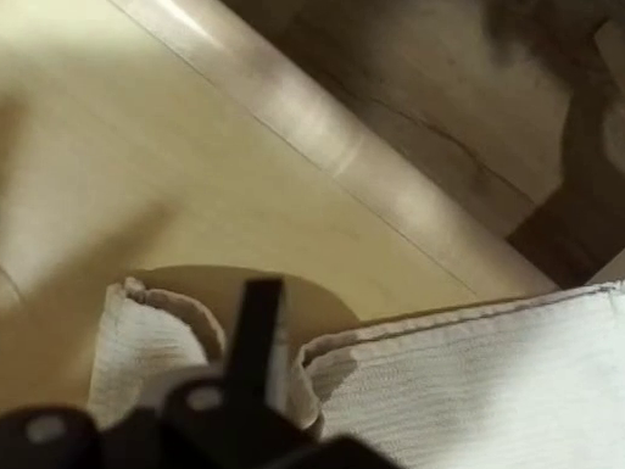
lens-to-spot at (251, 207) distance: 43.7 centimetres.
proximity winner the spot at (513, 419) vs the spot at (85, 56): The spot at (85, 56).
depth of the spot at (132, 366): 46.0 centimetres.
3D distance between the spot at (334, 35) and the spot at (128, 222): 82.3 centimetres.
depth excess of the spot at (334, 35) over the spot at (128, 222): 77.1 centimetres.
